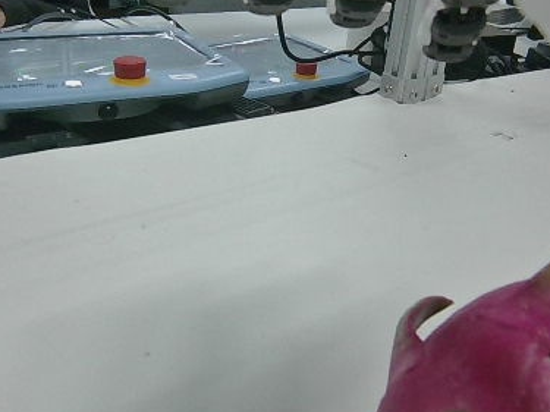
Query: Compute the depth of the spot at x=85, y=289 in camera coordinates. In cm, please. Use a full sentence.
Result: From the viewpoint of this photo, the spot at x=85, y=289 is 36.2 cm away.
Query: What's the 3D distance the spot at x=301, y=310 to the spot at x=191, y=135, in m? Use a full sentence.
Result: The direct distance between the spot at x=301, y=310 and the spot at x=191, y=135 works out to 0.237 m.
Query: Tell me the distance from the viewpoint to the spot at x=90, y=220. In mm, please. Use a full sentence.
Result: The depth of the spot at x=90, y=220 is 422 mm.
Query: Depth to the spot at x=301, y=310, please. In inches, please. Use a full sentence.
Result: Relative to the camera, the spot at x=301, y=310 sits at a depth of 14.3 in.
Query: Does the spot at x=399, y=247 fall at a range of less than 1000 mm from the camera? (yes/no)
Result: yes
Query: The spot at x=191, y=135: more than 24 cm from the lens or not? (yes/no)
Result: yes
